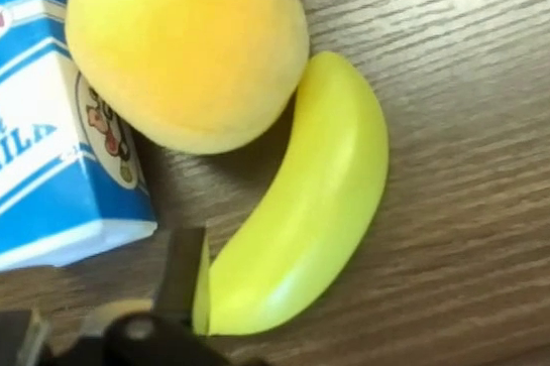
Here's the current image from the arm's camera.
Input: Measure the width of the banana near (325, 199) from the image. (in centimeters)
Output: 3.0 cm
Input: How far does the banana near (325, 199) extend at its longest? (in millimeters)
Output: 81 mm
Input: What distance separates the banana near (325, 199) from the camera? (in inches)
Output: 8.1 in
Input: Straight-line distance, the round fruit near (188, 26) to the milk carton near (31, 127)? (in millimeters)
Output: 56 mm
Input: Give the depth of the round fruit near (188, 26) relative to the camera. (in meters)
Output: 0.180 m
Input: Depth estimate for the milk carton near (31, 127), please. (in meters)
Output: 0.203 m
